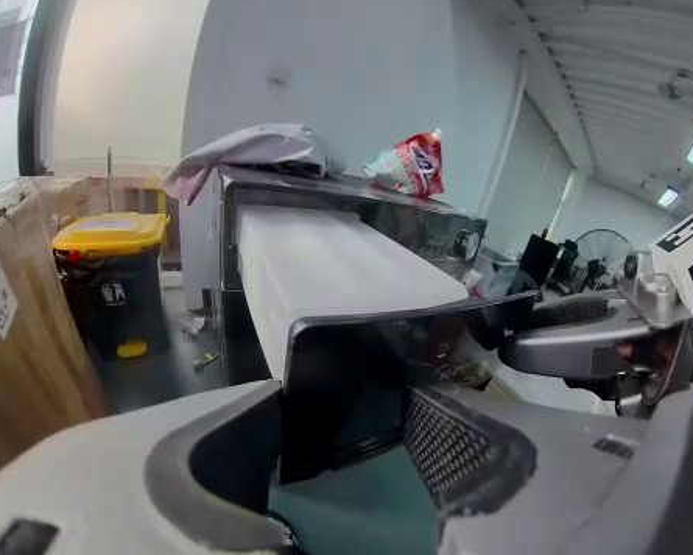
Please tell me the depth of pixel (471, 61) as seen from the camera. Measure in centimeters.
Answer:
117.8
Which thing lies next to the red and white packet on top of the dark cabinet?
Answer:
A greyish cloth
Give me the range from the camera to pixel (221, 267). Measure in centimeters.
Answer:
26.9
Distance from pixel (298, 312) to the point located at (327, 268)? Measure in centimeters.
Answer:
4.7
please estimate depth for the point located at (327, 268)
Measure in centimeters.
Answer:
16.4
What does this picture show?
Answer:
A wide-angle view from a gripper at an open drawer in a dark cabinet, with a cloth and a red and white packet on top and a yellow-lidded bin to the left.
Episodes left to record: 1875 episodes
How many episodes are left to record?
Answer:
There are 1875 episodes left to record.
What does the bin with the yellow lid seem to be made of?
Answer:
Plastic
